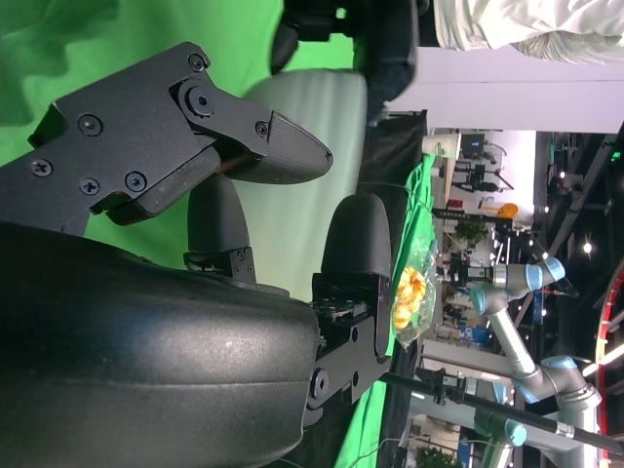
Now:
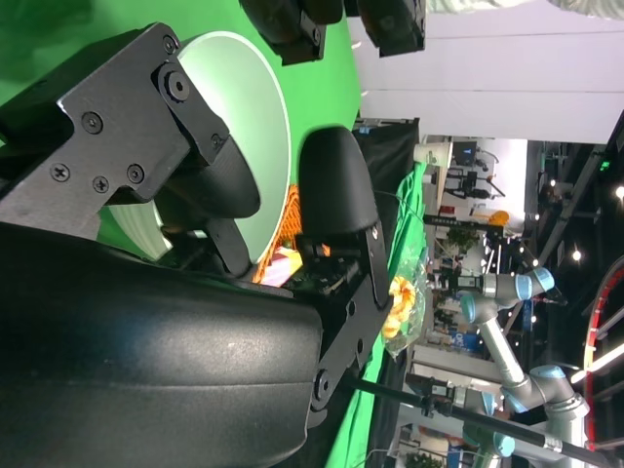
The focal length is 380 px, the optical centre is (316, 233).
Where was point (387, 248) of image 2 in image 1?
[397, 239]
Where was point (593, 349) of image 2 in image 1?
[605, 342]
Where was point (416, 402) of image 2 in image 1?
[428, 390]
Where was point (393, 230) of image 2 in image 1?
[402, 221]
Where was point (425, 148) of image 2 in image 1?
[433, 140]
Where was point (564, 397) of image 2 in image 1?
[575, 387]
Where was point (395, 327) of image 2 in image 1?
[406, 317]
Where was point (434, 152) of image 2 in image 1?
[442, 144]
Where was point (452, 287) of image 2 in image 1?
[462, 278]
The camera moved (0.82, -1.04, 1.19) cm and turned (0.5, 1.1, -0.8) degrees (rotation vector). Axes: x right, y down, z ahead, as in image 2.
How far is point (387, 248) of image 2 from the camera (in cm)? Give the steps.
Same point in image 1: (397, 239)
Lens distortion: small
Corrected for the turn = (397, 239) rotated by (-0.5, -1.1, 0.8) degrees = (389, 243)
Shift in y = 243 − 248 = -5 px, too small to triangulate
Depth by eye ≈ 101.0 cm
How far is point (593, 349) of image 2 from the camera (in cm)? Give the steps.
Same point in image 1: (605, 342)
Lens distortion: small
Corrected for the turn = (605, 342) rotated by (-0.5, -1.1, 0.8) degrees = (593, 348)
Shift in y = 348 − 349 = -1 px, too small to triangulate
Depth by eye ≈ 418.4 cm
